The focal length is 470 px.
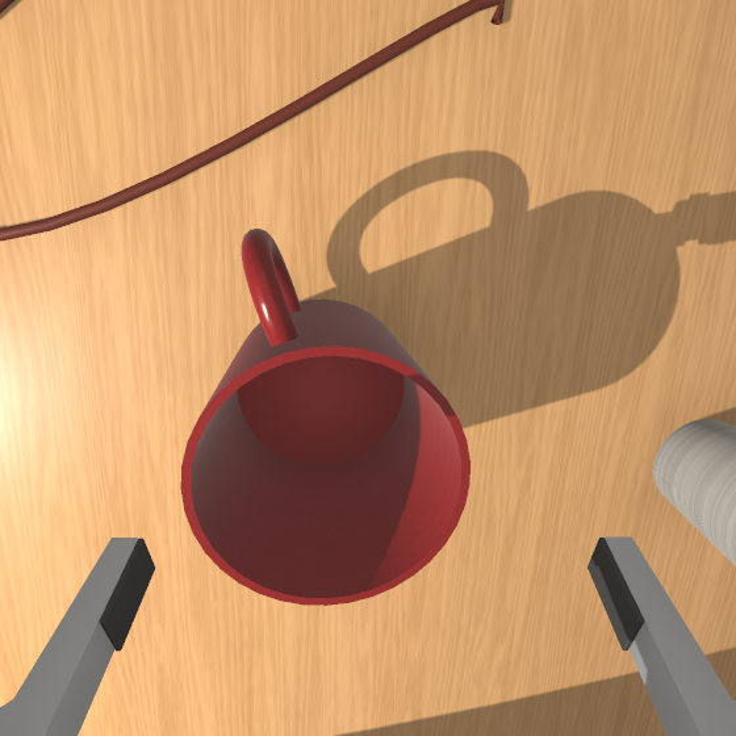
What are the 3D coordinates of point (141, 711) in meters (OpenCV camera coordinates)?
(-0.139, 0.211, 0.291)

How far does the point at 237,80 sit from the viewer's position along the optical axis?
20.6 centimetres

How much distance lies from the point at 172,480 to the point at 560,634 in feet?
0.876

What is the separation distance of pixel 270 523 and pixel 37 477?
0.459 ft

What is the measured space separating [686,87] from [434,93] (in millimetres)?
125

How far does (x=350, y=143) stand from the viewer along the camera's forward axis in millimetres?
218

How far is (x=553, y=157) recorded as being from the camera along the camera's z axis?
231 millimetres

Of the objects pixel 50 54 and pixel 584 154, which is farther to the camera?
pixel 584 154

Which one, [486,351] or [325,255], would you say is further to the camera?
[486,351]

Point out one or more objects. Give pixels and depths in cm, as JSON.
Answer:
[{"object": "mug", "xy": [321, 451], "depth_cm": 25.4}]

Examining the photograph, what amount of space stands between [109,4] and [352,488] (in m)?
0.231

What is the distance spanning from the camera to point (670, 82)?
228mm

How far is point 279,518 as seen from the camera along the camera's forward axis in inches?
7.82

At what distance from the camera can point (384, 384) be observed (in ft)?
0.813

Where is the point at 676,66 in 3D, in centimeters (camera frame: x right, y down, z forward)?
(14.7, -14.4, 22.6)

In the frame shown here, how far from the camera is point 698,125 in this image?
0.235 meters

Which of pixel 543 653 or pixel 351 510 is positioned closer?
pixel 351 510

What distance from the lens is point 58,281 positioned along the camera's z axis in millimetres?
219
